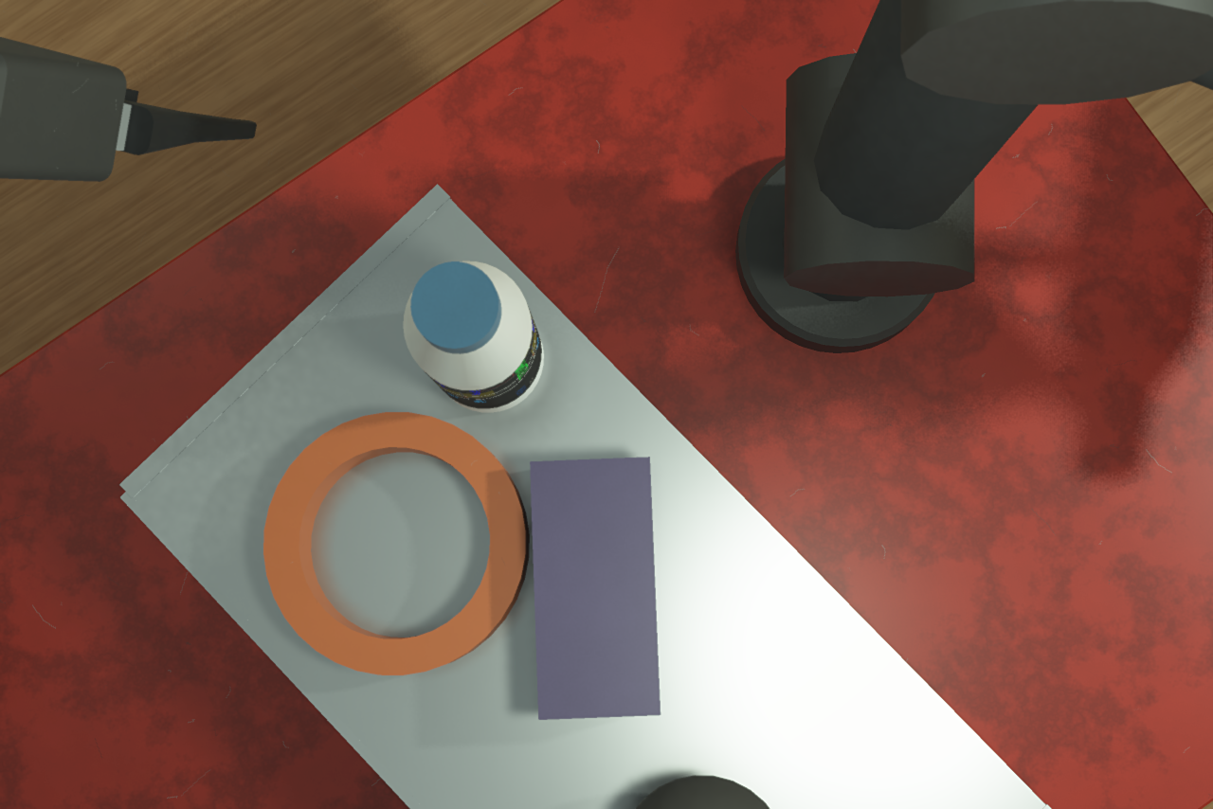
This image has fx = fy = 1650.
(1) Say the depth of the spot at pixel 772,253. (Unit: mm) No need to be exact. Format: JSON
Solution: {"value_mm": 971}
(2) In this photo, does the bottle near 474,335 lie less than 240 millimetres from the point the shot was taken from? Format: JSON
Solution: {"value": false}
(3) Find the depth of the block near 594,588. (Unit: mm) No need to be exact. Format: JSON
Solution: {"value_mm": 636}
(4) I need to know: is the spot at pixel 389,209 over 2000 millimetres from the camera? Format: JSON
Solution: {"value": false}
